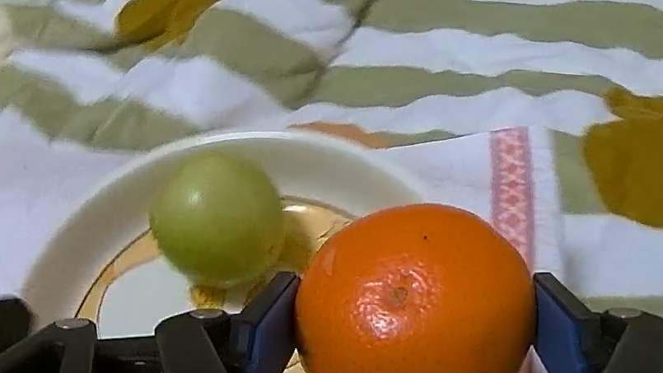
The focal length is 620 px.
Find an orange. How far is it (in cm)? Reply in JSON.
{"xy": [417, 302], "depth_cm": 11.1}
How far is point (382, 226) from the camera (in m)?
0.125
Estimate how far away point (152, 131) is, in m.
0.524
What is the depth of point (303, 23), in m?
0.632
